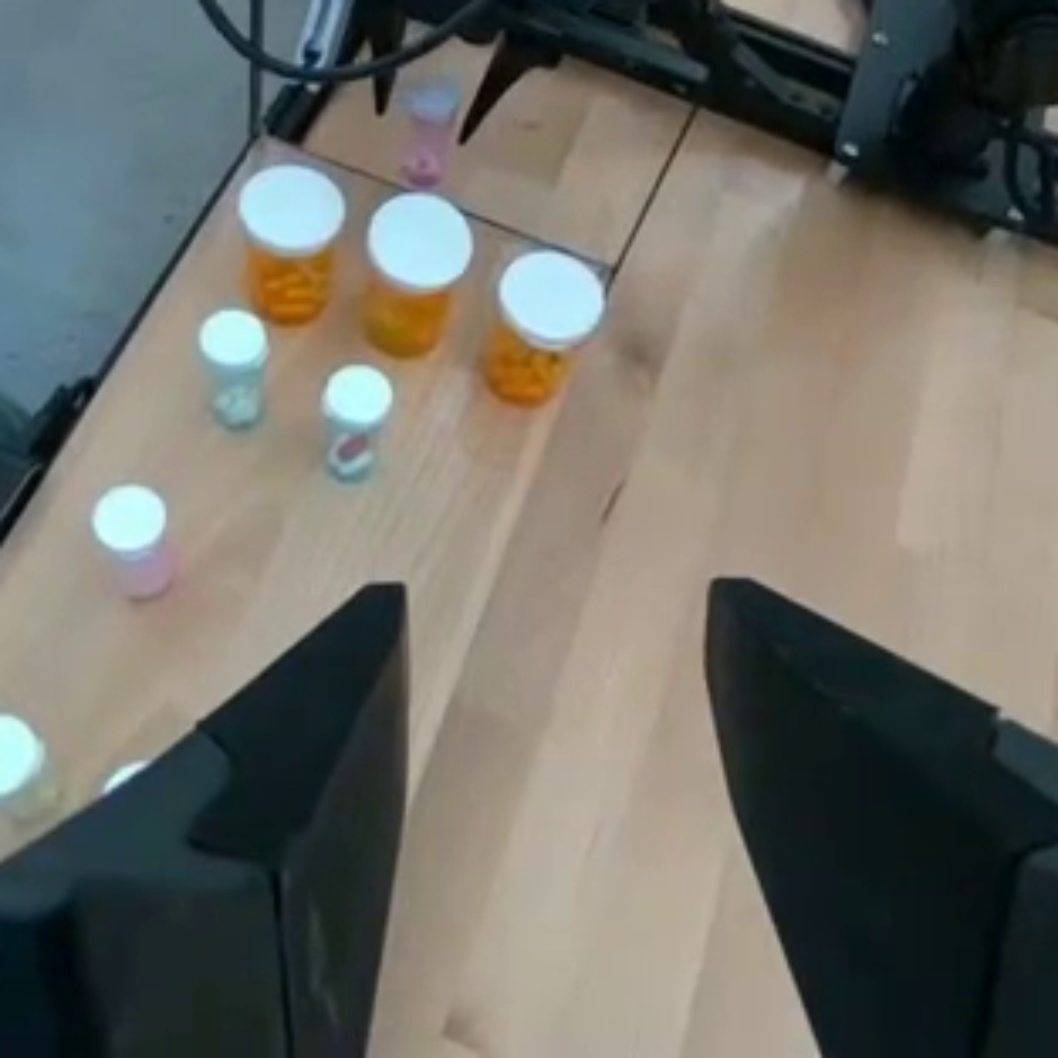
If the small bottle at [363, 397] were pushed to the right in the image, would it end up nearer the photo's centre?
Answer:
yes
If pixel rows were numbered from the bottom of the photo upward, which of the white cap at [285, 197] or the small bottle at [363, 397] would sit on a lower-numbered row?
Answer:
the small bottle
